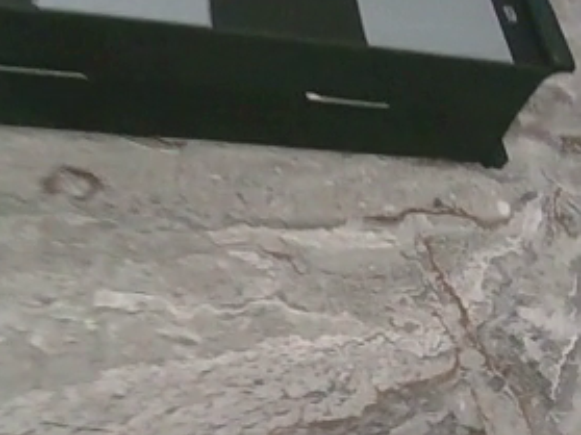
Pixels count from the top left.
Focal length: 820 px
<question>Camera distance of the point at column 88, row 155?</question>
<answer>0.217m</answer>
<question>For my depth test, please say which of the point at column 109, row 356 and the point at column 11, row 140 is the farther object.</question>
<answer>The point at column 11, row 140</answer>
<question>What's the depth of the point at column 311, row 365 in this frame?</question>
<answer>0.195m</answer>
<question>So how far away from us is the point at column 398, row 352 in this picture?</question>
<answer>0.203m</answer>
